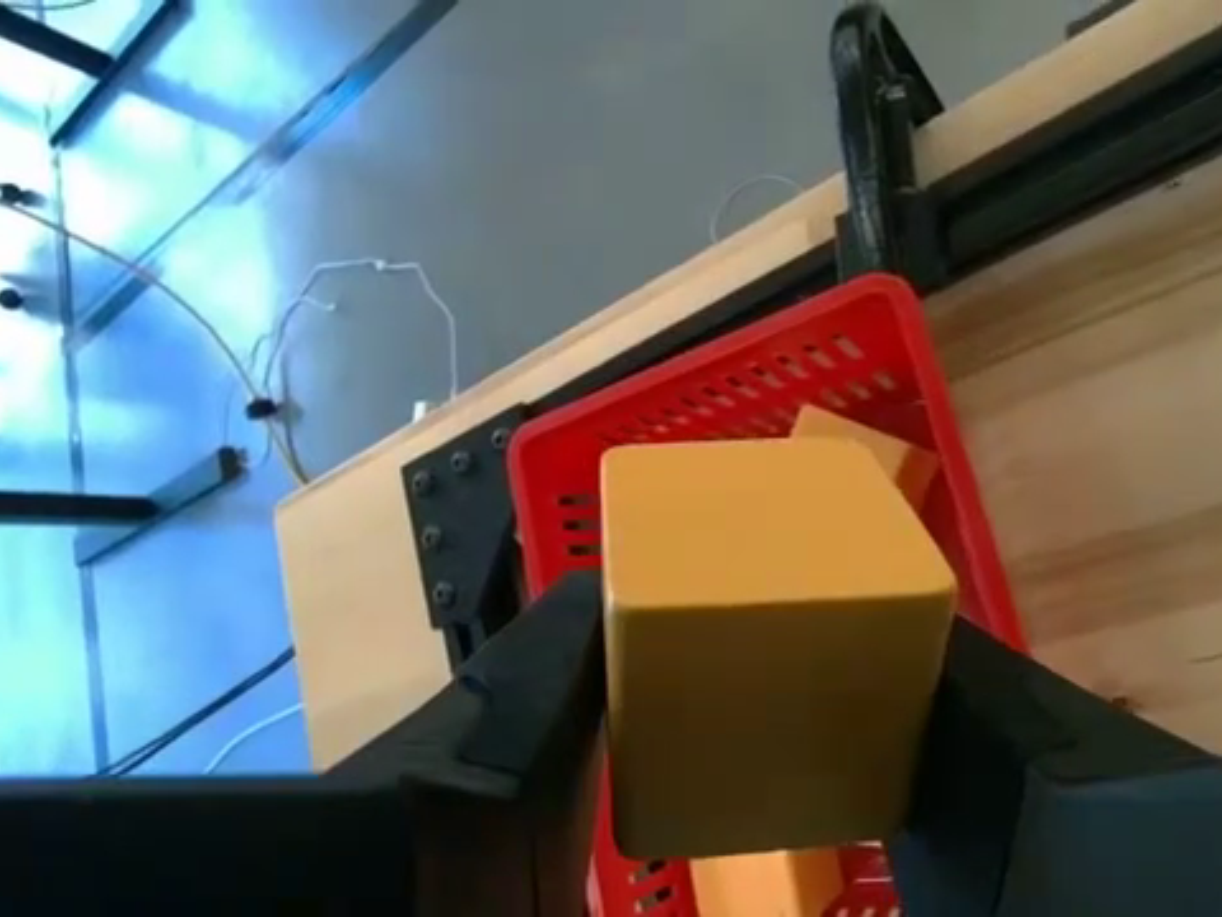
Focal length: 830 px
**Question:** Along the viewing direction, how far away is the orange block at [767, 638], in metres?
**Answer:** About 0.072 m from the camera.

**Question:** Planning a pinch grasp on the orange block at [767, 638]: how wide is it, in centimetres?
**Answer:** Looks like 3.0 cm.

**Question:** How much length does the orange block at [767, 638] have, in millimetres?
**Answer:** It comes to about 44 mm.

